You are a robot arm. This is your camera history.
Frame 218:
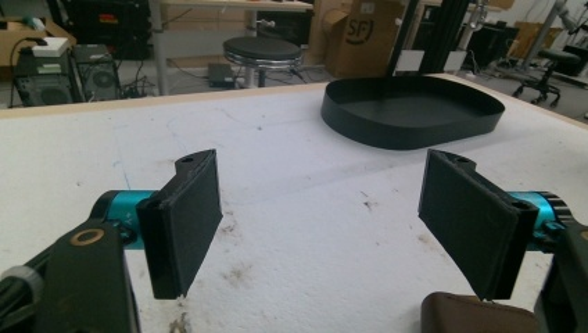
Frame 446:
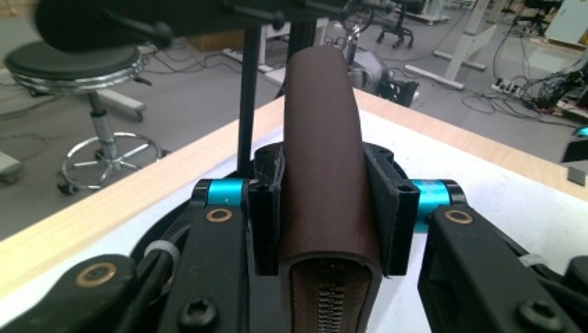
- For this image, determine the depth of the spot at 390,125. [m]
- 0.46 m
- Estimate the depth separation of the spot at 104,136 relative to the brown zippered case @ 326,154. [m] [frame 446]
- 0.95 m
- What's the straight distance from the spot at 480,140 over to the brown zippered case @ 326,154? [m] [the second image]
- 0.48 m
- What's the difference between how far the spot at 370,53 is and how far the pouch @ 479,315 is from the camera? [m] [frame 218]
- 2.49 m
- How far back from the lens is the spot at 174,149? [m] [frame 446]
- 1.41 m
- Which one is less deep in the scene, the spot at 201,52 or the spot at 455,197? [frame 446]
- the spot at 455,197
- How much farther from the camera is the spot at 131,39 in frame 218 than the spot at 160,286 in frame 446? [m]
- 2.20 m
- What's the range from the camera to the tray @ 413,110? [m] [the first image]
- 0.46 m
